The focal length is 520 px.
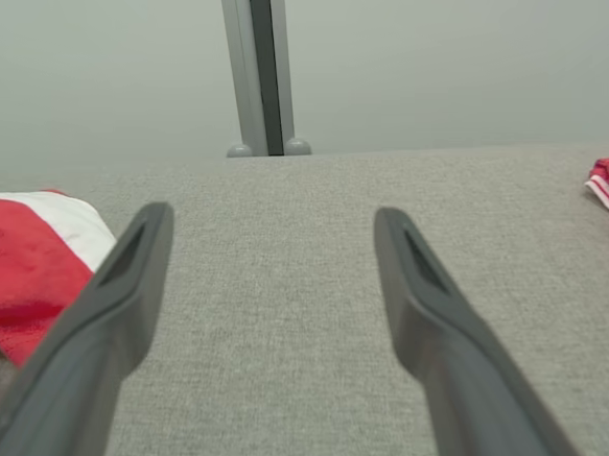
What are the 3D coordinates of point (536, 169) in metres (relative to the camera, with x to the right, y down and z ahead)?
(0.166, -0.042, 0.371)

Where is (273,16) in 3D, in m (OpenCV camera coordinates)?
(-0.041, -0.277, 0.662)

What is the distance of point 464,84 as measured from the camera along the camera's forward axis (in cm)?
68.8

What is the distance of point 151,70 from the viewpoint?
0.692 metres

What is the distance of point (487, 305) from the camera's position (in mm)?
242

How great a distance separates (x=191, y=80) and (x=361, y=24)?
240mm

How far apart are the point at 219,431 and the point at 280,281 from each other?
0.299ft

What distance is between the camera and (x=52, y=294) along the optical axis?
204 millimetres

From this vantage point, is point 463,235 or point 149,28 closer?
point 463,235

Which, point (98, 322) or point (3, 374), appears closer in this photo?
point (98, 322)

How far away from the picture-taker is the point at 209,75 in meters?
0.693

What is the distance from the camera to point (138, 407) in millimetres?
202

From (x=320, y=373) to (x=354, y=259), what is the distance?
82 millimetres

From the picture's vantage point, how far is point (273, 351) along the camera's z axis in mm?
223

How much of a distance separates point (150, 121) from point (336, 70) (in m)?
0.276

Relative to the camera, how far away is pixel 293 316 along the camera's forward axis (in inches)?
9.48

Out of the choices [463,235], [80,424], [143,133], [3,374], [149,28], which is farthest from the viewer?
[143,133]

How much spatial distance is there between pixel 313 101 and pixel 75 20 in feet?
1.105

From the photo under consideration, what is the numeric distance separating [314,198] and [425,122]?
0.432 meters

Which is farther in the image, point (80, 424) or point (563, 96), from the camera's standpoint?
point (563, 96)

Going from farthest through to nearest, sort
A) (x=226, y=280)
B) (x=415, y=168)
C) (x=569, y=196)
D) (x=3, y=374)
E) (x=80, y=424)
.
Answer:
1. (x=415, y=168)
2. (x=569, y=196)
3. (x=226, y=280)
4. (x=3, y=374)
5. (x=80, y=424)

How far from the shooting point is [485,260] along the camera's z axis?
0.271 metres

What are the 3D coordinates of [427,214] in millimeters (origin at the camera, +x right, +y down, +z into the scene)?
(75, -9, 315)
